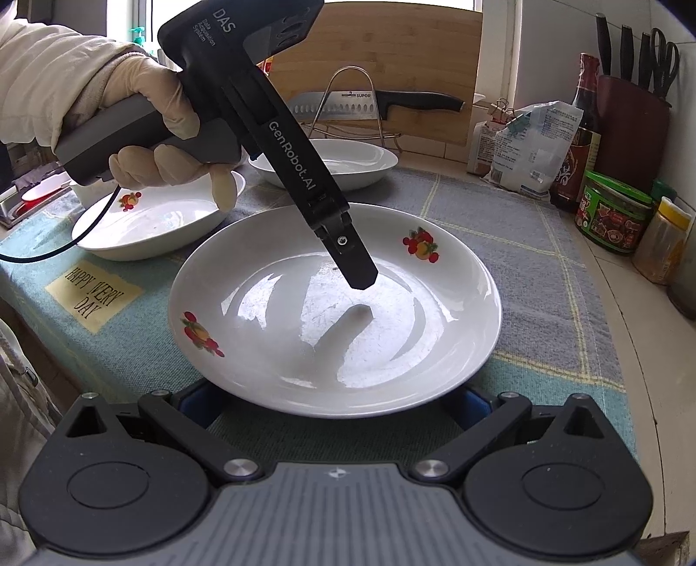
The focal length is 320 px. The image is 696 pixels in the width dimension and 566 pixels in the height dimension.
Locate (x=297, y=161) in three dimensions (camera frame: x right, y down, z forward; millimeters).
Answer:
(-16, -54, 124)

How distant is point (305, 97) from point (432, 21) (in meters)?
0.254

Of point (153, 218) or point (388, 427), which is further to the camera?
point (153, 218)

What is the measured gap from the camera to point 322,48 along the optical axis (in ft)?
1.445

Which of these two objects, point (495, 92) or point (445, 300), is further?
point (495, 92)

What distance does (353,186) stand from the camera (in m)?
0.336

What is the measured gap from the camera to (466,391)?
109 mm

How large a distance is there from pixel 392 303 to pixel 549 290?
142 mm

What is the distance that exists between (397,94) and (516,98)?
0.216 m

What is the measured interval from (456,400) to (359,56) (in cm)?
52.8

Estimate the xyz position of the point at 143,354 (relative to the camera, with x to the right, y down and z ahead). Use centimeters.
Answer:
(-11.4, 3.6, 16.4)

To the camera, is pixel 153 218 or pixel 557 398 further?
pixel 153 218

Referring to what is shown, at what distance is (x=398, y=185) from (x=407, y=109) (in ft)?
0.476

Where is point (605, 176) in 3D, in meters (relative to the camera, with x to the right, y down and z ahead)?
(0.363, -0.158, 0.305)

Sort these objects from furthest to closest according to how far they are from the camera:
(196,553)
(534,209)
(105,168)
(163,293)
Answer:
(534,209)
(163,293)
(105,168)
(196,553)

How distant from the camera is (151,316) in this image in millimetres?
190

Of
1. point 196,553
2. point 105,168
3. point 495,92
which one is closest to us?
point 196,553

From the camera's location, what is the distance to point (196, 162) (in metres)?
0.167

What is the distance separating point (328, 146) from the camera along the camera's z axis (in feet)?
1.461

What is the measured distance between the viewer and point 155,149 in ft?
0.490

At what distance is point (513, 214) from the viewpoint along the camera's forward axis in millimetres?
341

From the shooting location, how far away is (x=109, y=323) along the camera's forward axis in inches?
7.16

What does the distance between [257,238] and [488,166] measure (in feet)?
1.313
